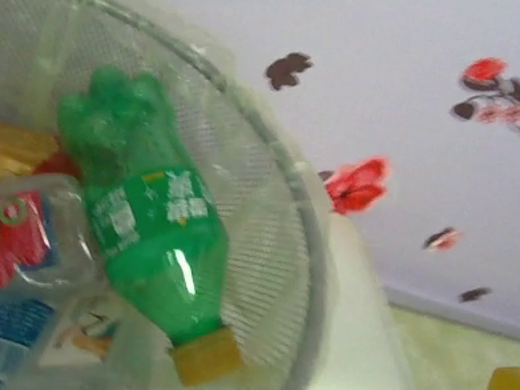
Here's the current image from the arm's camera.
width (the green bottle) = 5.6 centimetres
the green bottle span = 16.5 centimetres
